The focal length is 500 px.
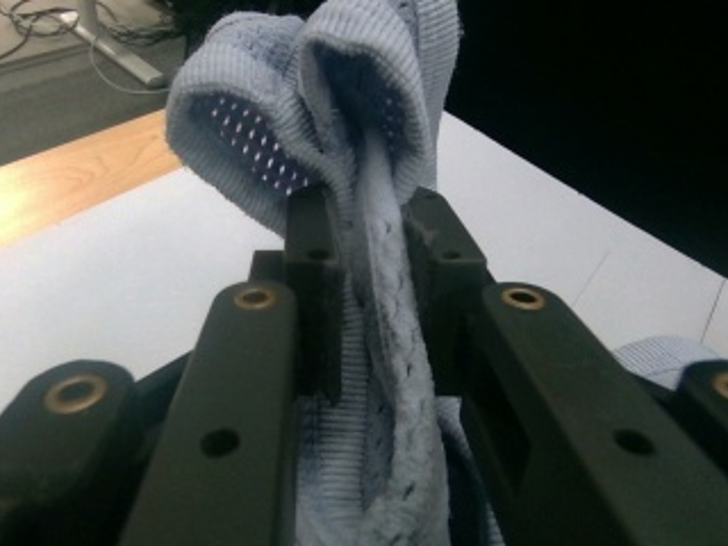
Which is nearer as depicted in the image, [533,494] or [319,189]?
[533,494]

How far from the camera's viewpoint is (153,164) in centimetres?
41.1

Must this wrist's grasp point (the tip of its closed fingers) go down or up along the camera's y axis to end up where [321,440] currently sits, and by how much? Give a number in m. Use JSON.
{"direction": "down", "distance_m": 0.038}

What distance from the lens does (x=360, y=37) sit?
3.67 inches

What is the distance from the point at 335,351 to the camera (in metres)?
0.089

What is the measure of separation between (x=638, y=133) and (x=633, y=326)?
620 millimetres

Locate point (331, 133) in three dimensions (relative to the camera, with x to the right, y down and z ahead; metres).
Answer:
(-0.007, -0.029, 0.103)

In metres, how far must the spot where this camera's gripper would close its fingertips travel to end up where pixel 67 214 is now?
0.330

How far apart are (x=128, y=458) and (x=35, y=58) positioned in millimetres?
1913

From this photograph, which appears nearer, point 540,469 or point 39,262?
point 540,469

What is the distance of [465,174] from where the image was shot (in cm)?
48.2

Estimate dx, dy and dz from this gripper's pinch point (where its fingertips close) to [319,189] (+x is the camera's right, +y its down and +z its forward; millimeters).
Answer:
(-6, -14, 0)

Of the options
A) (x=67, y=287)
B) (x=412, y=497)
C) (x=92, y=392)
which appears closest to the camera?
(x=92, y=392)

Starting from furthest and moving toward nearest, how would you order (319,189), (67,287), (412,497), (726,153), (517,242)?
1. (726,153)
2. (517,242)
3. (67,287)
4. (319,189)
5. (412,497)

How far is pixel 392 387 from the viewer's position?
9.2 centimetres

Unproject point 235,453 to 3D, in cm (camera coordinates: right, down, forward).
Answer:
(-1.4, 1.9, 5.2)

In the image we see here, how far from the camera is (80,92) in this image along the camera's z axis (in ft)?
4.763

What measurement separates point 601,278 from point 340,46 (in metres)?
0.395

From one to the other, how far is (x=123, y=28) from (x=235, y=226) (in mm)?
1809

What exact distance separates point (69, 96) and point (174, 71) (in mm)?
361

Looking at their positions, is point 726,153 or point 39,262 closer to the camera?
point 39,262

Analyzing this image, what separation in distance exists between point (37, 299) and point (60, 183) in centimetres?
13.2

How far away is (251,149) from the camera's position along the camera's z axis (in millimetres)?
107

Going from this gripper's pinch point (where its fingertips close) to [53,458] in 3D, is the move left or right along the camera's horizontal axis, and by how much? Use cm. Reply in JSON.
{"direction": "left", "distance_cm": 3.0}

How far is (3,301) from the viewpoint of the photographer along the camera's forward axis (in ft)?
0.905

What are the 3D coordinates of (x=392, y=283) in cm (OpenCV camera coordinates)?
(0.5, 0.2, 9.5)

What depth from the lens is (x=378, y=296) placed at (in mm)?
95
